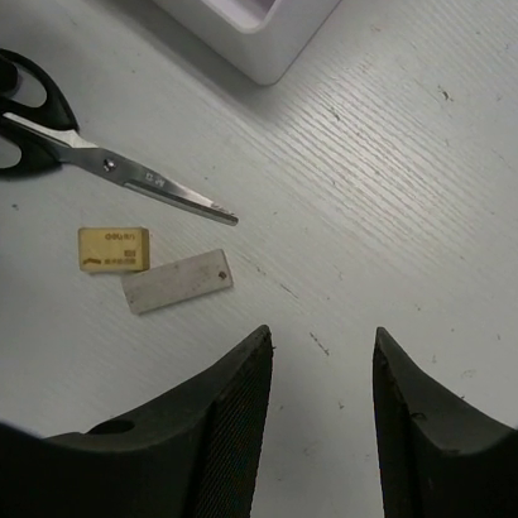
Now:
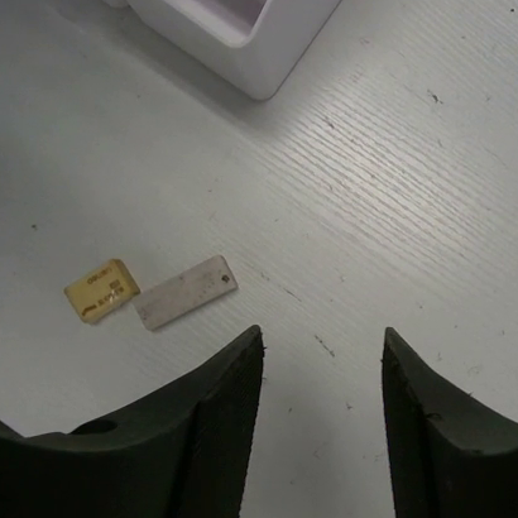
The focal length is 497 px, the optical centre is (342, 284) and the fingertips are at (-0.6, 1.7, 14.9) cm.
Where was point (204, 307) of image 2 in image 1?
[196, 299]
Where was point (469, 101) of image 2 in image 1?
[479, 100]
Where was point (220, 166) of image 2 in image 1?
[218, 153]
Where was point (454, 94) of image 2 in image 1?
[464, 91]
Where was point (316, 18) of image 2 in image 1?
[328, 2]
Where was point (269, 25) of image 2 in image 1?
[283, 11]
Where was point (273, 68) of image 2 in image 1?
[281, 54]
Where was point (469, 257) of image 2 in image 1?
[470, 260]
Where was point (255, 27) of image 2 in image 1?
[270, 13]
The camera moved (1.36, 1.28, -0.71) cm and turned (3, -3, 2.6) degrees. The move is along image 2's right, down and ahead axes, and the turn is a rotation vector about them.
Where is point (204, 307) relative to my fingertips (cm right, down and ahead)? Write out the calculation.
Match in image 1: (196, 299)
Lens distortion: small
Without the rotation = (196, 299) rotated by (-3, 3, -2.6) degrees = (225, 331)
Disparity in y = 331 − 307 = 24 px
Pixels from centre = 331 − 284 = 47 px
Depth = (focal length × move down − pixels from centre × move ahead) ÷ disparity = (497 × 1.28 − 47 × (-0.71)) ÷ 24 = (636.16 − (-33.37)) ÷ 24 = 669.53 ÷ 24 = 27.9 cm
Right of the camera = (x − centre x) × depth ÷ focal length = (204 − 342) × 27.9 ÷ 497 = -7.7 cm
Down from the camera = (y − centre y) × depth ÷ focal length = (307 − 284) × 27.9 ÷ 497 = 1.3 cm
Offset = (right, down, depth) − fingertips = (-7.7, 1.3, 27.9) − (-0.6, 1.7, 14.9) = (-7.1, -0.4, 13.0) cm
Between the fingers? no
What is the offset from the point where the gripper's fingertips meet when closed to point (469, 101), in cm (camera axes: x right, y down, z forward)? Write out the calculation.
Match in image 1: (479, 100)
Lens distortion: small
Without the rotation = (479, 100) rotated by (-3, 3, -2.6) degrees = (497, 120)
Disparity in x = 497 − 469 = 28 px
Pixels from centre = 497 − 342 = 155 px
Depth = (focal length × move right − pixels from centre × move ahead) ÷ disparity = (497 × 1.36 − 155 × (-0.71)) ÷ 28 = (675.92 − (-110.05)) ÷ 28 = 785.97 ÷ 28 = 28.1 cm
Right of the camera = (x − centre x) × depth ÷ focal length = (469 − 342) × 28.1 ÷ 497 = 7.2 cm
Down from the camera = (y − centre y) × depth ÷ focal length = (101 − 284) × 28.1 ÷ 497 = -10.3 cm
Offset = (right, down, depth) − fingertips = (7.2, -10.3, 28.1) − (-0.6, 1.7, 14.9) = (7.8, -12.0, 13.2) cm
Between the fingers? no
